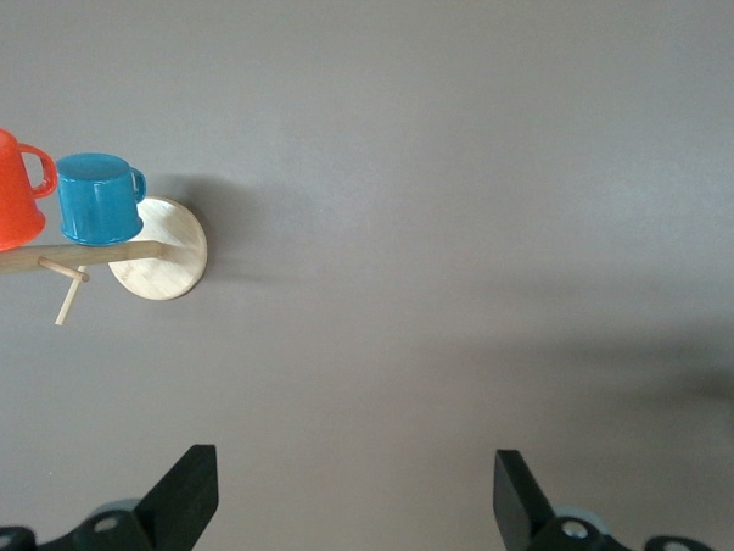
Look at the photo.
Q: Looking at the image, is the blue cup at (102, 189) situated on the gripper's left or right?
A: That's left.
Q: What's the camera depth reading for the blue cup at (102, 189)?
A: The blue cup at (102, 189) sits about 44.5 cm away.
